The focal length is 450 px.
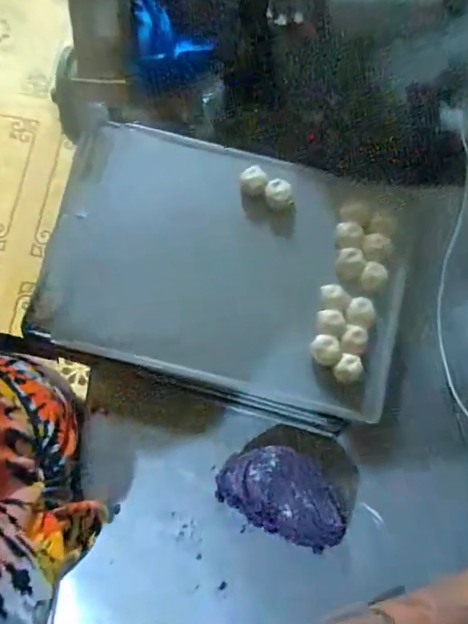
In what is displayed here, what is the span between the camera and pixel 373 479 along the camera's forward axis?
24.56 inches

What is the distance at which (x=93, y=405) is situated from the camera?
2.014 ft

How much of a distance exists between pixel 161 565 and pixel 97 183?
1.739ft

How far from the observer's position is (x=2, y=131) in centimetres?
153.8

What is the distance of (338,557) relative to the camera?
1.902ft

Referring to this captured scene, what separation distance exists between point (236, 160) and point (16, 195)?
3.770 ft

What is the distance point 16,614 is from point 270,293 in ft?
1.483

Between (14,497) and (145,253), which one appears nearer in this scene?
(14,497)

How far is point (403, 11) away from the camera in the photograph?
1.886ft

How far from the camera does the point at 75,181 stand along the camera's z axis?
2.180 ft

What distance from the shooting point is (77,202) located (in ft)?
2.128

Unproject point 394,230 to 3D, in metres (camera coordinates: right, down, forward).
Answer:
(0.220, -0.112, 0.617)

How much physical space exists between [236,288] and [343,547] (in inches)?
14.65

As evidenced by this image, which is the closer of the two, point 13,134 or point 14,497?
point 14,497

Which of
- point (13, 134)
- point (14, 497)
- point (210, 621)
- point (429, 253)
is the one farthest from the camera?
point (13, 134)

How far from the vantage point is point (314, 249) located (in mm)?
623

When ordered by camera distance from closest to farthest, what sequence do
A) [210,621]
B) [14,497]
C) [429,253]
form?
[14,497] < [210,621] < [429,253]

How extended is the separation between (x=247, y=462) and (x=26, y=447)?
26.4 centimetres

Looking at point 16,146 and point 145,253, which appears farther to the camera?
point 16,146

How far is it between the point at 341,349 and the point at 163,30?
518 millimetres

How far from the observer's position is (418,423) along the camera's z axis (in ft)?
2.074

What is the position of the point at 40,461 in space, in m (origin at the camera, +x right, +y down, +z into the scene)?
(-0.192, 0.148, 0.446)

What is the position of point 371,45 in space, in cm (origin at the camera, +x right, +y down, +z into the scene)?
(18.9, -36.7, 62.0)
